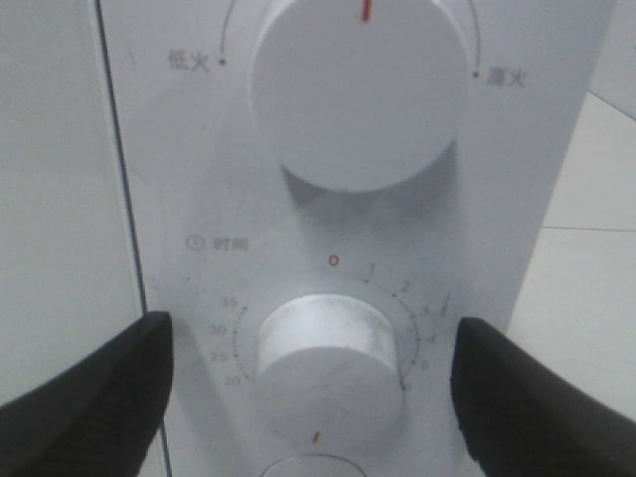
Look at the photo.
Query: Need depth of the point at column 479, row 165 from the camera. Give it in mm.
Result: That's 106mm.
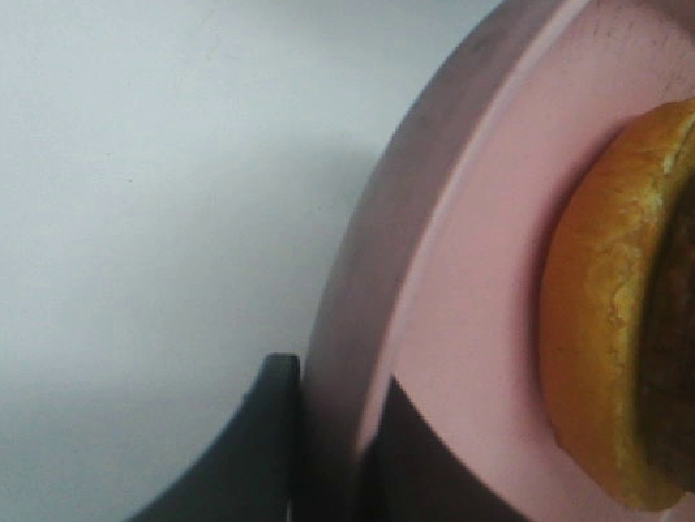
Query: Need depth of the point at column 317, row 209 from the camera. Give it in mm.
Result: That's 267mm.
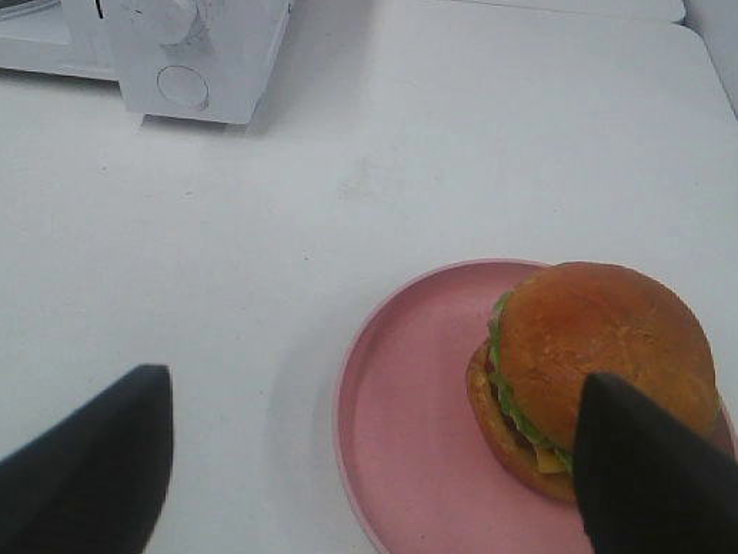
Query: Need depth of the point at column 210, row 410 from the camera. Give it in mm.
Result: That's 393mm.
